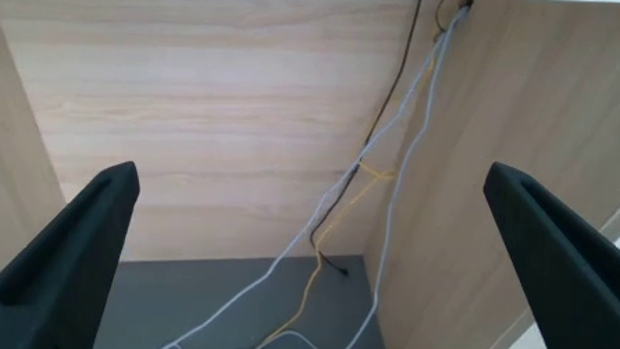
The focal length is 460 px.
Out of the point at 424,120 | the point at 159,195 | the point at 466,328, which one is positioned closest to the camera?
the point at 466,328

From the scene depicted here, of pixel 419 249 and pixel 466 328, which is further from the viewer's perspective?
pixel 419 249

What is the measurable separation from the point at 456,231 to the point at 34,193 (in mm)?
736

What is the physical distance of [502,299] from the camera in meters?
0.649

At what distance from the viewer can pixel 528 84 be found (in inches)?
23.51

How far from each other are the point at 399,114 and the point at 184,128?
41.2cm

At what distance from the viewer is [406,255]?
3.111 ft

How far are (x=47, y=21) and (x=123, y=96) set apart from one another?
164 mm

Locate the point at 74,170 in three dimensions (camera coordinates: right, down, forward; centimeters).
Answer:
(-47.9, -0.7, 89.7)

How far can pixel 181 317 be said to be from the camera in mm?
1039

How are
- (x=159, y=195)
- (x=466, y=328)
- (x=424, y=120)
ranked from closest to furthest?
(x=466, y=328)
(x=424, y=120)
(x=159, y=195)

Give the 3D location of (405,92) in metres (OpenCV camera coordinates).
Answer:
(0.173, -0.148, 0.863)

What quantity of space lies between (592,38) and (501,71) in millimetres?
147

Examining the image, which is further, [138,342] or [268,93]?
[138,342]

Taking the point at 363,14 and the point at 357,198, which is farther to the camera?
the point at 357,198

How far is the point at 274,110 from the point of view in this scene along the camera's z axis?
33.92 inches

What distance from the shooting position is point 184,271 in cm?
111.7

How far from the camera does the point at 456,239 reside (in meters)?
0.764

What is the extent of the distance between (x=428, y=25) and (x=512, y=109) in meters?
0.228

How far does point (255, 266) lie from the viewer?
1.149 m

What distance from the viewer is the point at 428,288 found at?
857 mm

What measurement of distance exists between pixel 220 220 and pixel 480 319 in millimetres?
602

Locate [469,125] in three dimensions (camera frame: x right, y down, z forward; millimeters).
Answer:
(243, -72, 725)
